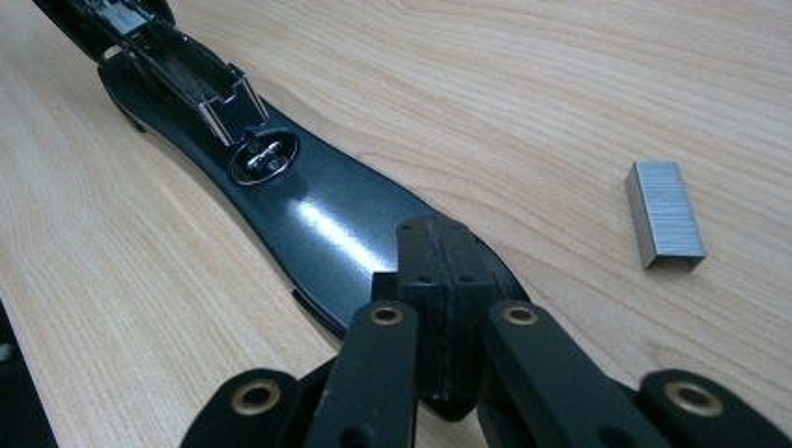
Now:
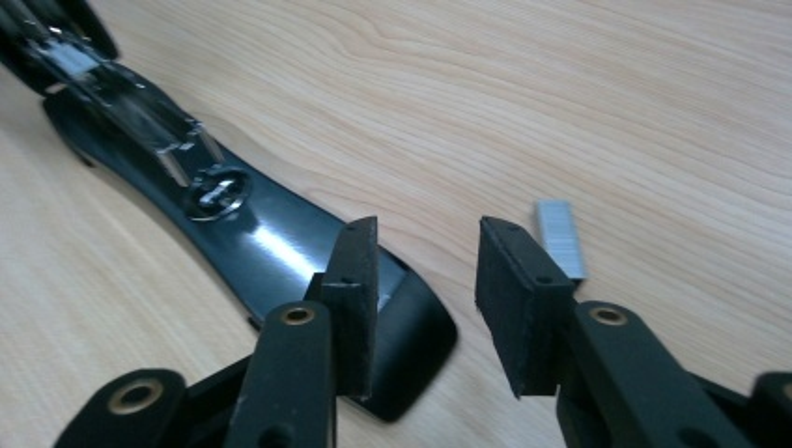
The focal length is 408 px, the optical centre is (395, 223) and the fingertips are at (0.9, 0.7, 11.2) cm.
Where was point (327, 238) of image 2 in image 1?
[382, 202]
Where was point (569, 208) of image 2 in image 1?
[677, 171]
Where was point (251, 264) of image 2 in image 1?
[297, 231]
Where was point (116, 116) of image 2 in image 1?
[160, 71]
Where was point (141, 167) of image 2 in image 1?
[187, 129]
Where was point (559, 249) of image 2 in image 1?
[667, 219]
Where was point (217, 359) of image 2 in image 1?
[260, 334]
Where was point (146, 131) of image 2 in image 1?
[189, 86]
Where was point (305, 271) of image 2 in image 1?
[356, 241]
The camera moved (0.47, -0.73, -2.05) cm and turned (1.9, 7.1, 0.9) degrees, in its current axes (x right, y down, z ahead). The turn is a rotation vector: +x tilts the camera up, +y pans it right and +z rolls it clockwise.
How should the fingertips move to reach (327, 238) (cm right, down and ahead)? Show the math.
In image 1: (382, 202)
Lens distortion: small
Corrected for the turn = (382, 202) rotated by (-1.9, -7.1, -0.9) degrees = (331, 216)
Shift in y = 216 - 238 = -22 px
Pixels from centre = 216 - 223 = -7 px
Depth = (focal length × move down - pixels from centre × move ahead) / shift = (408 × (-0.73) - (-7) × (-2.05)) / (-22) = (-297.84 - 14.35) / (-22) = -312.19 / (-22) = 14.2 cm
Right of the camera = (x - centre x) × depth / focal length = (327 - 395) × 14.2 / 408 = -2.4 cm
Down from the camera = (y - centre y) × depth / focal length = (238 - 223) × 14.2 / 408 = 0.5 cm
Offset = (right, down, depth) - fingertips = (-2.4, 0.5, 14.2) - (0.9, 0.7, 11.2) = (-3.3, -0.2, 3.0) cm
Between the fingers? no
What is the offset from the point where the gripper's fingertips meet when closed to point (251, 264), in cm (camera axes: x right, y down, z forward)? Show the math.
In image 1: (297, 231)
Lens distortion: small
Corrected for the turn = (297, 231) rotated by (-1.9, -7.1, -0.9) degrees = (242, 247)
Shift in y = 247 - 264 = -17 px
Pixels from centre = 247 - 223 = 24 px
Depth = (focal length × move down - pixels from centre × move ahead) / shift = (408 × (-0.73) - 24 × (-2.05)) / (-17) = (-297.84 - (-49.2)) / (-17) = -248.64 / (-17) = 14.6 cm
Right of the camera = (x - centre x) × depth / focal length = (251 - 395) × 14.6 / 408 = -5.2 cm
Down from the camera = (y - centre y) × depth / focal length = (264 - 223) × 14.6 / 408 = 1.5 cm
Offset = (right, down, depth) - fingertips = (-5.2, 1.5, 14.6) - (0.9, 0.7, 11.2) = (-6.1, 0.8, 3.4) cm
Between the fingers? no
